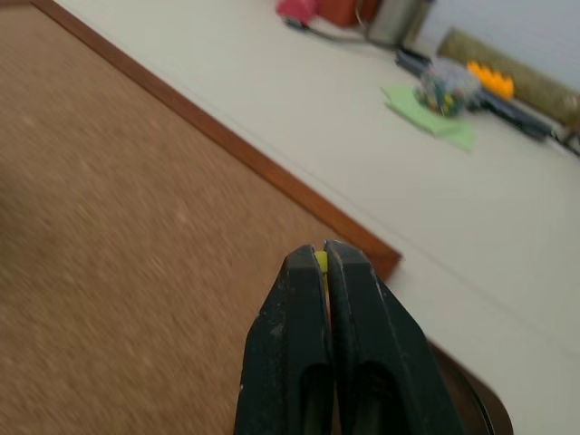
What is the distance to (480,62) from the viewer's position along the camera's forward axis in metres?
0.545

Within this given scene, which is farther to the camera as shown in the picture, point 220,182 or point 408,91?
point 408,91

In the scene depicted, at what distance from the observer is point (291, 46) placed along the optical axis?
1.449ft

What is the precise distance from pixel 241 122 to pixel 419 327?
0.860ft

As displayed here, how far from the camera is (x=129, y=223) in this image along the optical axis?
200 millimetres

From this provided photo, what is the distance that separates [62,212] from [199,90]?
0.172m

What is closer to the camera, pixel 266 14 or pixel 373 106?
pixel 373 106

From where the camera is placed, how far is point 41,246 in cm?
17.7

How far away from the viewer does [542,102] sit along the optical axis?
51.9 cm

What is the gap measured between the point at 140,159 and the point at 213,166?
0.048m

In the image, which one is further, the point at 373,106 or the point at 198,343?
the point at 373,106

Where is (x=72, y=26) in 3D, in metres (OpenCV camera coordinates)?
(-0.194, -0.177, 0.325)

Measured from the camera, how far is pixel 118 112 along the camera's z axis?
0.261 metres

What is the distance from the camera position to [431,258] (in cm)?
25.9

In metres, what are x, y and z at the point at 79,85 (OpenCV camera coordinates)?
(-0.157, -0.102, 0.271)

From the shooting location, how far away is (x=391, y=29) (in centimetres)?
50.2

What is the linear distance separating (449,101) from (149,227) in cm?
37.5

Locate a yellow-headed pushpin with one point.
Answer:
(321,262)
